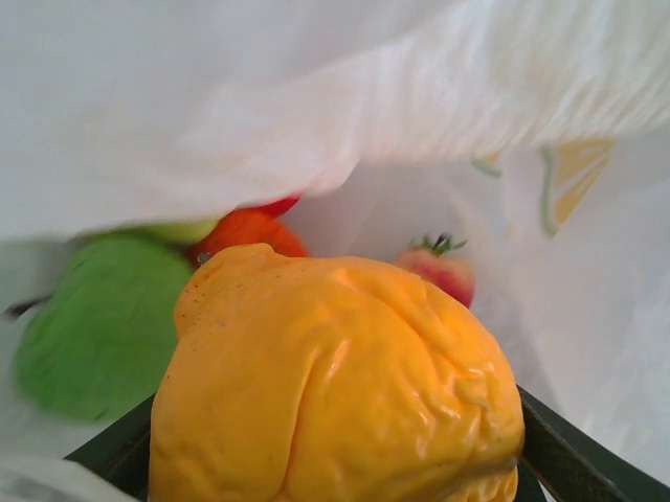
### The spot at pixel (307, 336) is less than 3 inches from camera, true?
yep

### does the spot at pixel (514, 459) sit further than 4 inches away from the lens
nope

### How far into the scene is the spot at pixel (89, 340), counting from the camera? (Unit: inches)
5.7 inches

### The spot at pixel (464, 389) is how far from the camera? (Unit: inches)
2.6 inches

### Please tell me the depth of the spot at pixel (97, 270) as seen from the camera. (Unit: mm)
154 millimeters

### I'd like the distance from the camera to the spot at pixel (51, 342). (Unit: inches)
5.6 inches

